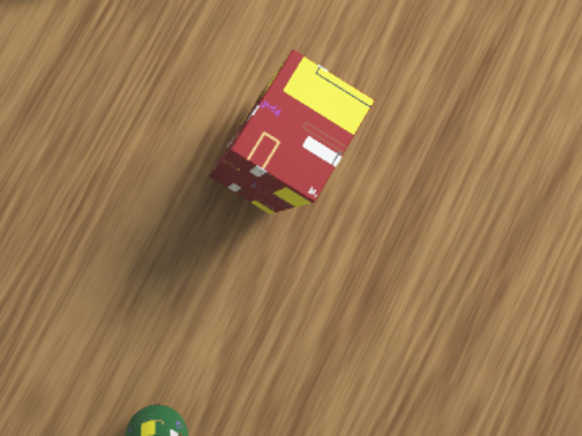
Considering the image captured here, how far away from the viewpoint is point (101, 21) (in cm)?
66.6

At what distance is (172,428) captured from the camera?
0.588 metres

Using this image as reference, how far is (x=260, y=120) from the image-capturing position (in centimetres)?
49.1

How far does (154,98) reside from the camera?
67.3cm

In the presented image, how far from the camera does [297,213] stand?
0.692m

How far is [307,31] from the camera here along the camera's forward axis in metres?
0.699

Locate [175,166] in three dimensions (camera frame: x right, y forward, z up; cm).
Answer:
(-10.1, 67.4, 4.6)

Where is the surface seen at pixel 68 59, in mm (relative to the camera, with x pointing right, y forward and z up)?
(-195, 660, 139)

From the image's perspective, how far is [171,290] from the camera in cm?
67.0

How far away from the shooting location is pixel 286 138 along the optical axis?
0.493 metres

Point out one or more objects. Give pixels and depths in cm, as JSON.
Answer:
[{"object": "box", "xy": [292, 136], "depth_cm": 49.4}]
